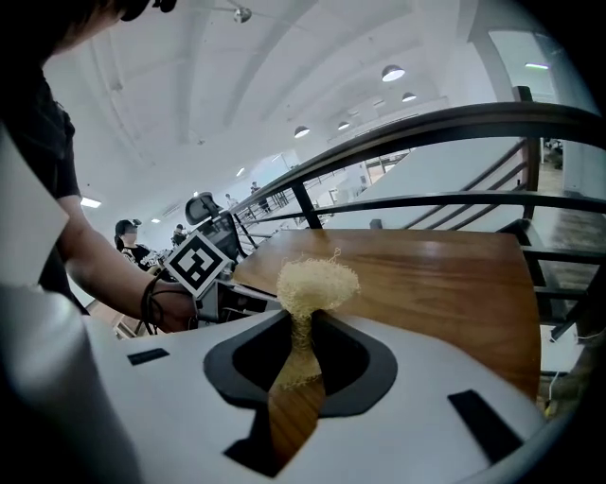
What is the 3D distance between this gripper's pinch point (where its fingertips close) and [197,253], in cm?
14.1

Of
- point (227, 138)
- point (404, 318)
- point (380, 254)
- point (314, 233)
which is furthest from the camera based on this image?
point (227, 138)

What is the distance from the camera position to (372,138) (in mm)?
336

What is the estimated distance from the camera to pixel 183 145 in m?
2.829

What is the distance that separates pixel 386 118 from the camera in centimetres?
394.3

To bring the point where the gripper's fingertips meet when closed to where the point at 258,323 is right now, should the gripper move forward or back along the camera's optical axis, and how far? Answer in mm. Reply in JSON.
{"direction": "back", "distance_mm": 25}

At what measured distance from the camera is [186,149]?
297.3 centimetres

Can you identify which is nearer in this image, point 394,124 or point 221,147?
point 394,124

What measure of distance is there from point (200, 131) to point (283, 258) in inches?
184.24

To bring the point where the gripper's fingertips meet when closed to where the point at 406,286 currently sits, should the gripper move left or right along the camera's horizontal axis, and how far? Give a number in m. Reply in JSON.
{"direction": "right", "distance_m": 0.213}

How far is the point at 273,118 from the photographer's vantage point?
3.771m

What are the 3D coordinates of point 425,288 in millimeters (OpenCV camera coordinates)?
(232, 92, 208)

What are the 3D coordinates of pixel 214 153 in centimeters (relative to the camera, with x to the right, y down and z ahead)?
(-266.6, -265.7, 358.3)

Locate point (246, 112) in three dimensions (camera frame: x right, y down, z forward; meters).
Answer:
(-1.550, -3.639, 3.080)

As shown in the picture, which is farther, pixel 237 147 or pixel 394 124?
pixel 237 147

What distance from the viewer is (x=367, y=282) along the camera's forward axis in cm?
29.2

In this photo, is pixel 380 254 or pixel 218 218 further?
pixel 218 218

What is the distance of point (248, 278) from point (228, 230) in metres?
0.760

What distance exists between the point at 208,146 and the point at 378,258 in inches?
199.16

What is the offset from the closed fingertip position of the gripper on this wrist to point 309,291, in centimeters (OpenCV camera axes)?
(1.2, -1.7, -1.0)

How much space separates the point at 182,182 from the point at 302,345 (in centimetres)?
534.8

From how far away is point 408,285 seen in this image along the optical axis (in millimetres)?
234

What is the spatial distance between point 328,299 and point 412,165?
1979 mm

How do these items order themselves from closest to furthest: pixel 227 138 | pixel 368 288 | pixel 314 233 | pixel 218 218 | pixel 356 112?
pixel 368 288
pixel 314 233
pixel 218 218
pixel 227 138
pixel 356 112

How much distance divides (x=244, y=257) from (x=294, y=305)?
122.0cm

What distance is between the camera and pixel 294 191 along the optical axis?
0.713 metres

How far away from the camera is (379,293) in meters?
0.255
